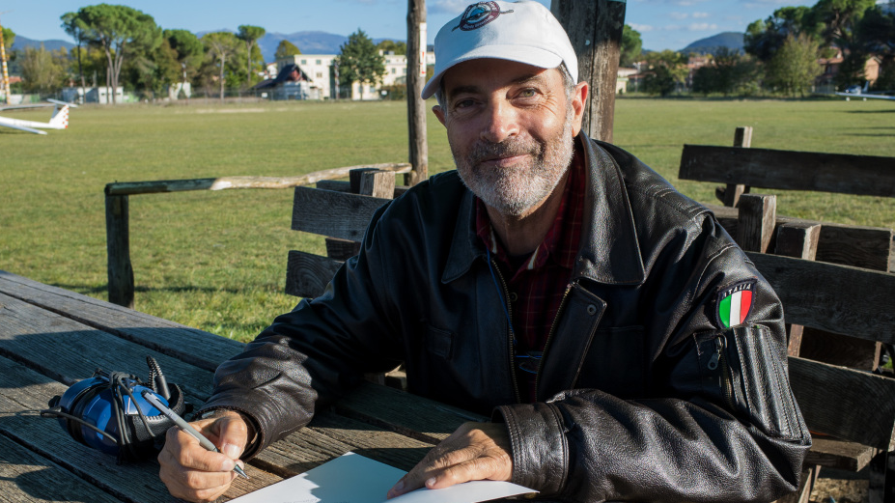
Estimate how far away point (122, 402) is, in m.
1.689
